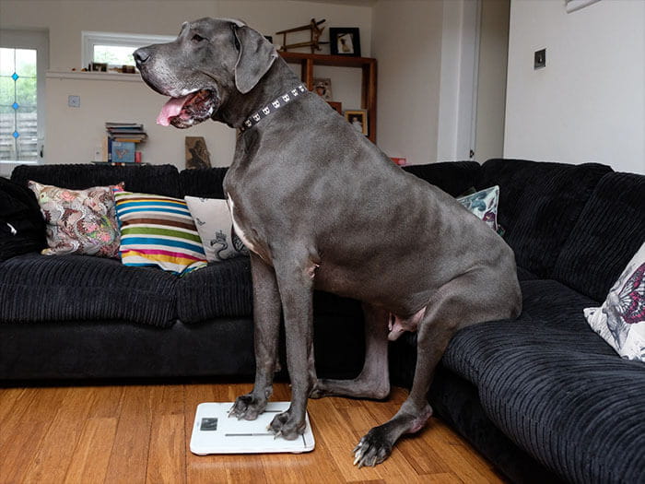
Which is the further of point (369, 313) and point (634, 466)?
point (369, 313)

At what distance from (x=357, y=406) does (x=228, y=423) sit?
0.49m

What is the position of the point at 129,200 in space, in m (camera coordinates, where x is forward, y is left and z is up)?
(2.91, 0.80, 0.17)

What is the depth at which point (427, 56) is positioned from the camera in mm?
5602

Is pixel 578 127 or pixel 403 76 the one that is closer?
pixel 578 127

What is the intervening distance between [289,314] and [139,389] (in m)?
0.88

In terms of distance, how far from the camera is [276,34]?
23.1 ft

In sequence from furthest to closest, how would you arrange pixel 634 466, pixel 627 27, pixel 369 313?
pixel 627 27 > pixel 369 313 > pixel 634 466

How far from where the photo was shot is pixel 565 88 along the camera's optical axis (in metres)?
3.52

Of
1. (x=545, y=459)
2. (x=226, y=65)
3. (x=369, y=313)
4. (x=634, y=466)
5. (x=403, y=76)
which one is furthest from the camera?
(x=403, y=76)

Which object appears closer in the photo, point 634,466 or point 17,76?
point 634,466

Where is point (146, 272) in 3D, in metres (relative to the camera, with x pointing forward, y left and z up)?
(2.55, 0.64, -0.11)

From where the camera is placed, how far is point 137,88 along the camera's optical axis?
254 inches

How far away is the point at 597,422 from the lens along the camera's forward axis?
1351 mm

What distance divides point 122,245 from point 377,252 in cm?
121

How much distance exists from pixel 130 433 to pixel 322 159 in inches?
40.1

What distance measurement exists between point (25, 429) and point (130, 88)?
189 inches

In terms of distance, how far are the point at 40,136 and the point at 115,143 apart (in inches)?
45.0

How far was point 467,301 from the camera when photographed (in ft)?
6.63

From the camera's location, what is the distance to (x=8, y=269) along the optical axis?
96.6 inches

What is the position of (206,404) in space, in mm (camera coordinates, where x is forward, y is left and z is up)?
(2271, 374, -525)

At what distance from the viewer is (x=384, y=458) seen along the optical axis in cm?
197

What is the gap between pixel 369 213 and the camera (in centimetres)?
198
